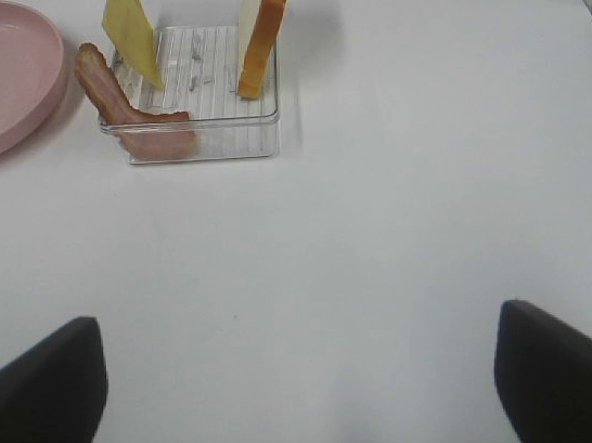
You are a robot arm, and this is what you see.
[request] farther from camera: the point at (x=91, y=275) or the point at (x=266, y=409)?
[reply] the point at (x=91, y=275)
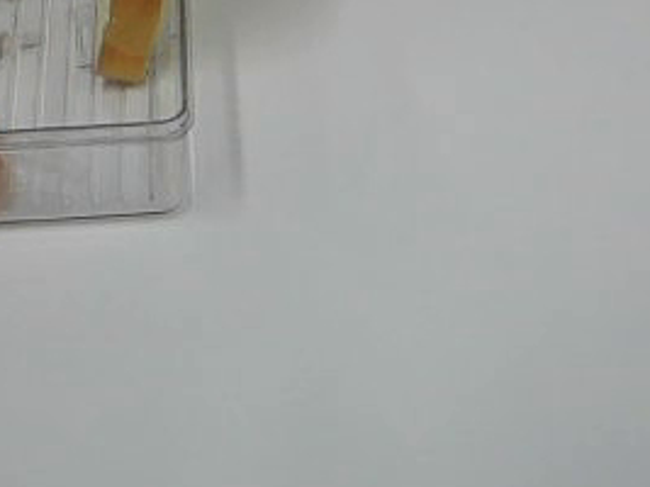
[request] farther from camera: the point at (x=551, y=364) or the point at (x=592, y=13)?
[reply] the point at (x=592, y=13)
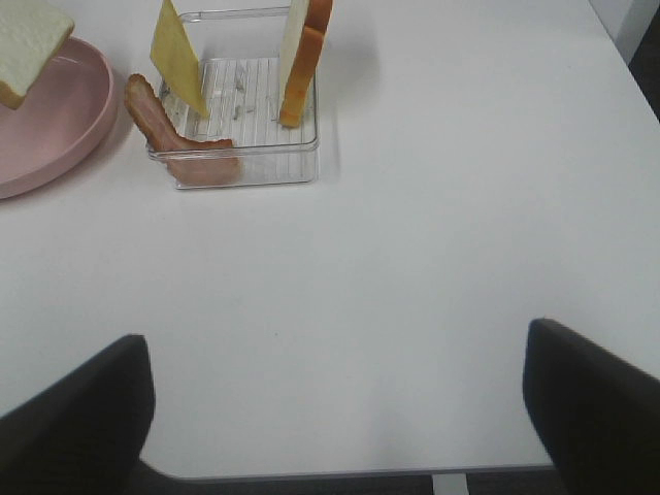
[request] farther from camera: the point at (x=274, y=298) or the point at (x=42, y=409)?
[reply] the point at (x=274, y=298)
